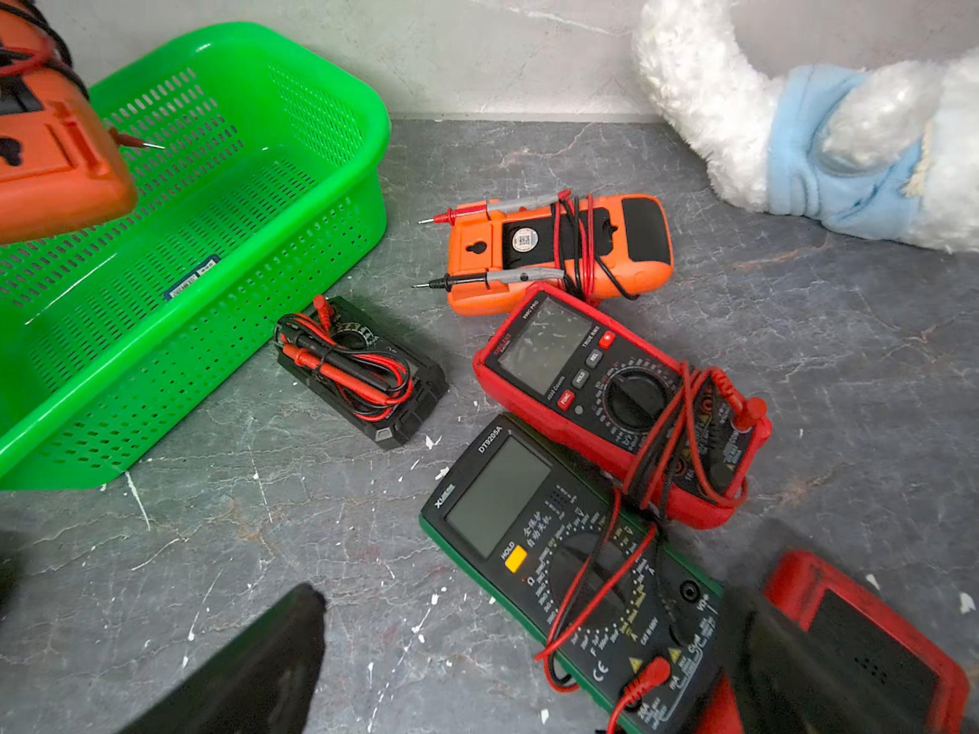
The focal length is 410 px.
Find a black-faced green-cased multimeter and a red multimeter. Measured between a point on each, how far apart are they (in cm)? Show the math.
Black-faced green-cased multimeter: at (516, 513), depth ≈ 24.1 cm
Red multimeter: at (585, 380), depth ≈ 24.9 cm
Gap in the image plane ≈ 8.3 cm
Depth gap = 24.9 - 24.1 = 0.8 cm
Straight-line distance = √(gap in the image plane² + depth gap²) = √(8.3² + 0.8²) = 8.3 cm
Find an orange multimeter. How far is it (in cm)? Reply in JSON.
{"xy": [46, 177], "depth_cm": 22.3}
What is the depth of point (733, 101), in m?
0.284
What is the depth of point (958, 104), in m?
0.256
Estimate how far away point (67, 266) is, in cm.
36.8
